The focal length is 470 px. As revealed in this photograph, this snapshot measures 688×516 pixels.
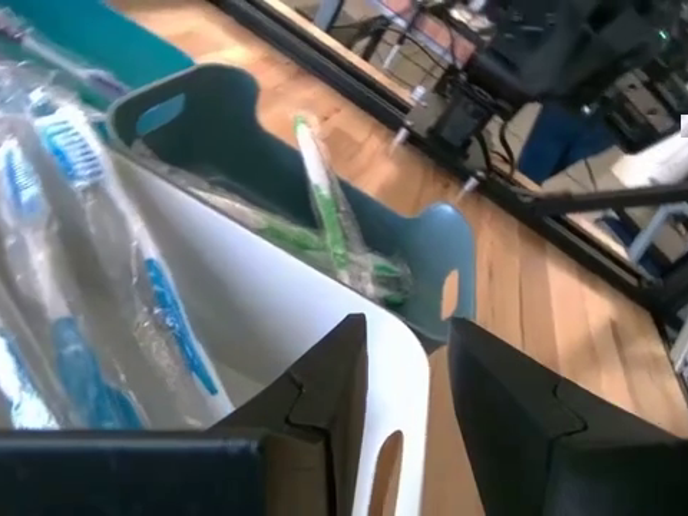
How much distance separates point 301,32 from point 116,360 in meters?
0.568

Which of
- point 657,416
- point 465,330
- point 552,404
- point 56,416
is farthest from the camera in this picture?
point 657,416

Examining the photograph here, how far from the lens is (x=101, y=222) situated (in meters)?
0.176

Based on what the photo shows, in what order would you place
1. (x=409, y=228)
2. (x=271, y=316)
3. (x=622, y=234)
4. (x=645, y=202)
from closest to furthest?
(x=271, y=316)
(x=409, y=228)
(x=645, y=202)
(x=622, y=234)

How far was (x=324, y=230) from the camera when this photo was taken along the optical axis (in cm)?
30.4

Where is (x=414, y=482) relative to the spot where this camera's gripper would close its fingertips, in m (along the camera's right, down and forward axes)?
(0.009, 0.055, 0.043)

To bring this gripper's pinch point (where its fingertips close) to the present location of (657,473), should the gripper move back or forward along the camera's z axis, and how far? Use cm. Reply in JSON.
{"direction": "back", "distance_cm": 6.9}

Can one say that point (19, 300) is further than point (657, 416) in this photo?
No

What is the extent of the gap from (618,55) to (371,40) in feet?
8.382

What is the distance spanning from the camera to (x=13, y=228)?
0.519 ft

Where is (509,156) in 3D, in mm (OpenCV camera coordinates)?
(228, -139, 630)

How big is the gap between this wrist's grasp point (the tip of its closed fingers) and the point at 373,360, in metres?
0.110

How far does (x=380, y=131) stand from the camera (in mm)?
576

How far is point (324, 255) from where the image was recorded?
30.1 cm

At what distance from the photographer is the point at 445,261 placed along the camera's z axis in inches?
12.29

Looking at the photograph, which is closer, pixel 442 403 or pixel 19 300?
pixel 19 300

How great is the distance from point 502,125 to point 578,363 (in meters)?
0.308

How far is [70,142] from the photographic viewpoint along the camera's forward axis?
0.585 ft

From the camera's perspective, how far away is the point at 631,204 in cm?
54.8

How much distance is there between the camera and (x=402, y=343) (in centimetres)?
20.5

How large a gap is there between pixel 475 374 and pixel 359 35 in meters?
2.572

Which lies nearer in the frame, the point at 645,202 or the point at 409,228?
the point at 409,228

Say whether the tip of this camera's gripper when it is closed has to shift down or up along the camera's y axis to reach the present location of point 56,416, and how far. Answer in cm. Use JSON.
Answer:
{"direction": "down", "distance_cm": 2.7}

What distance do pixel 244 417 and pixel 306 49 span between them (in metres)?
0.606

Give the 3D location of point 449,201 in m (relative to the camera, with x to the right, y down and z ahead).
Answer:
(0.122, -0.066, 0.534)

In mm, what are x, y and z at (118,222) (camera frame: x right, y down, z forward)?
(-86, -13, 180)

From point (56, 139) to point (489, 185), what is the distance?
1.689 feet
